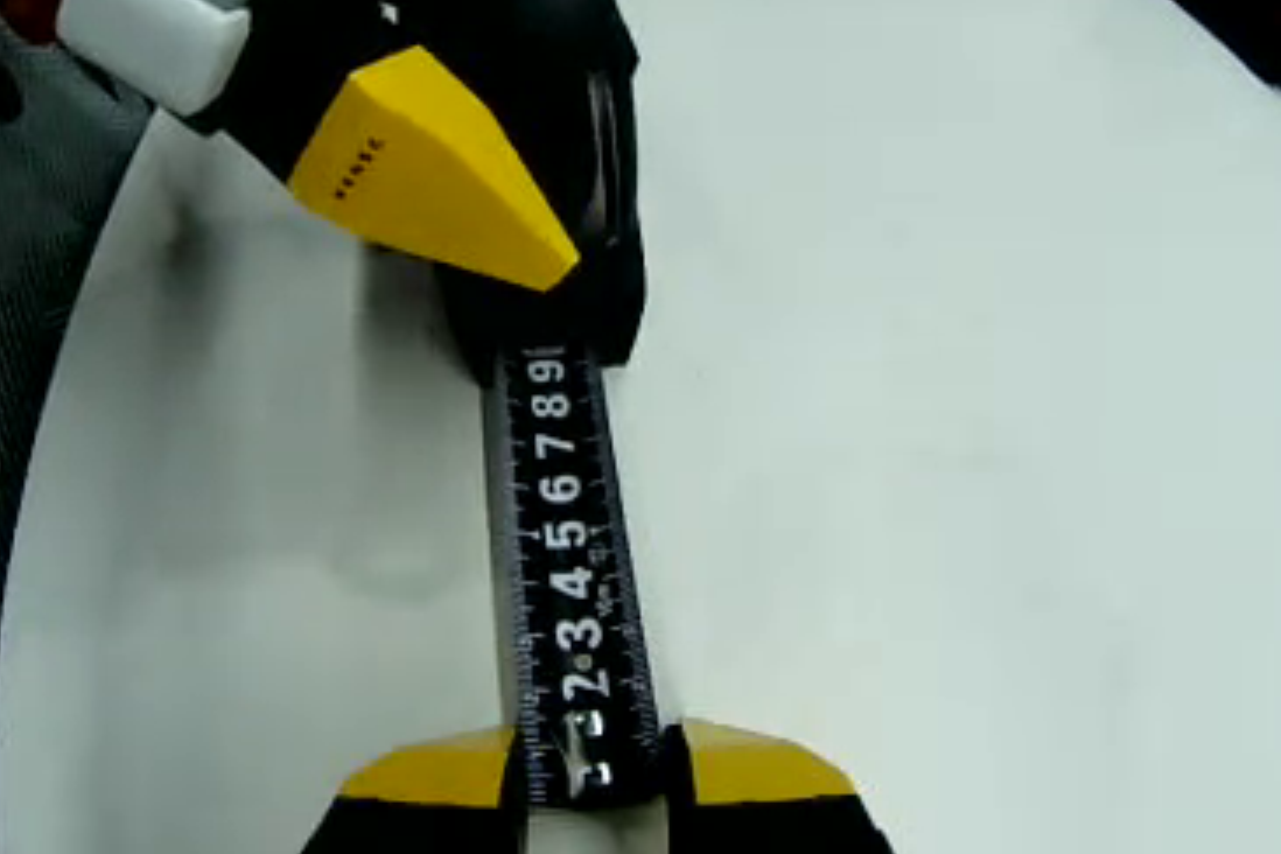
The tape measure at 589,726 is roughly twenty-three millimetres across.
The photo places the tape measure at 589,726 at a depth of one hundred fourteen millimetres.
